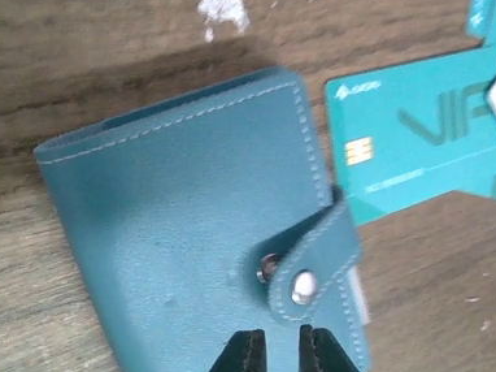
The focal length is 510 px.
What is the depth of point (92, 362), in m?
0.147
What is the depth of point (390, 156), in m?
0.189
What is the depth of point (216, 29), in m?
0.150
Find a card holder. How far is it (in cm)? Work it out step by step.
Pixel: (207, 224)
Edges: (96, 310), (351, 218)
Size in pixels = sqrt((351 - 96)^2 + (310 - 218)^2) = 271 px
Actual size ≈ 7.9 cm
Distance = focal length * actual size / size in pixels = 510 * 7.9 / 271 = 14.9 cm
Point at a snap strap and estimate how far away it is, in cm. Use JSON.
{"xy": [329, 250], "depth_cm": 15.4}
